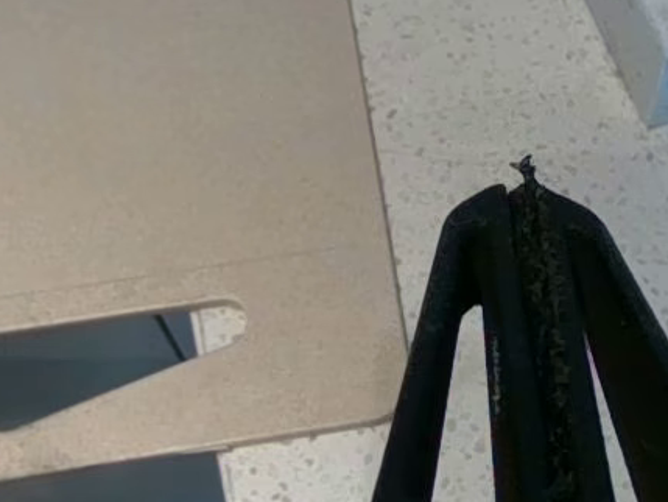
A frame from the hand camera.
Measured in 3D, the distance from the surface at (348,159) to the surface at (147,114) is 3.1 inches.
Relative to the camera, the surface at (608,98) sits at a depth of 14.4 inches.
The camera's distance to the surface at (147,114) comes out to 14.8 inches.
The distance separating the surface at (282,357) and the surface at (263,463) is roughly 1.4 inches.
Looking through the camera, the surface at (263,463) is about 12.3 inches away.
